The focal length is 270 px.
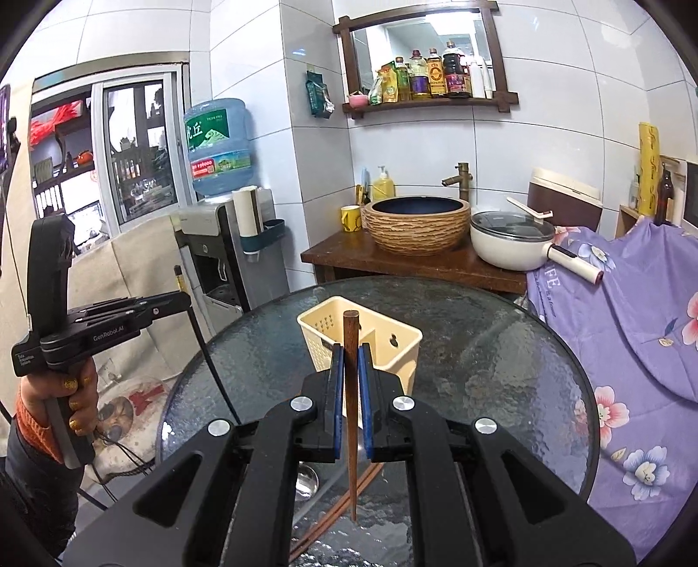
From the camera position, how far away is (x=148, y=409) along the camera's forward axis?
18.59 inches

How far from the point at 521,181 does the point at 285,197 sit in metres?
0.980

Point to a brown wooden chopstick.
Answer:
(350, 332)

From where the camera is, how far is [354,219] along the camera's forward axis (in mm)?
1185

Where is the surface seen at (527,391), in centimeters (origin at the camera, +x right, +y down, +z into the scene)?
(28.9, 17.8, 33.7)

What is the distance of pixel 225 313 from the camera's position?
3.645 ft

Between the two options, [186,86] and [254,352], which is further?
[186,86]

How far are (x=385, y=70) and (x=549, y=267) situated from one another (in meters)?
0.989

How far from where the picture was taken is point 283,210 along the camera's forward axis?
3.478ft

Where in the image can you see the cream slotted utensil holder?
(388, 345)

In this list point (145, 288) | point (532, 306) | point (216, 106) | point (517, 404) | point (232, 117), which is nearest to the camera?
point (517, 404)

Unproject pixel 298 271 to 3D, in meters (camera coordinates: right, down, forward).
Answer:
(-0.222, -0.042, 1.174)

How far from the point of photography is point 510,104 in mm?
753

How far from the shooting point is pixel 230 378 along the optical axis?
1.483ft

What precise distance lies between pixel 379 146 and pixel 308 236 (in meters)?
0.550

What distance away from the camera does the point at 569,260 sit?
522 mm

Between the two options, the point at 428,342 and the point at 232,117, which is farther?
the point at 232,117

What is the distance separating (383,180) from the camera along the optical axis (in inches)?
45.03

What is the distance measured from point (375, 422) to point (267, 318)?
1.988 ft
